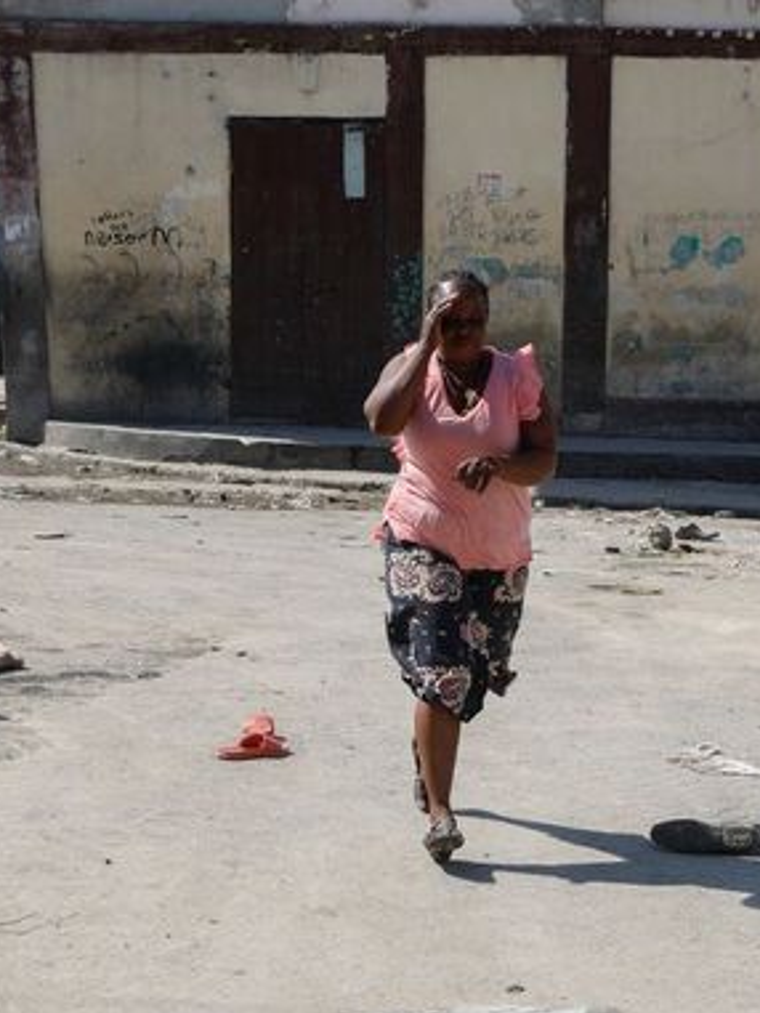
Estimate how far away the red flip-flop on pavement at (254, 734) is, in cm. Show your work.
Endpoints: (217, 755), (291, 750)
Physical size ≈ 24.4 cm
Size in pixels = √((291 − 217)² + (755 − 750)²) = 74 px
Focal length ≈ 2290 px
Distance from the camera = focal length × physical size ÷ size in pixels = 2290 × 24.4 ÷ 74 = 755.1 cm
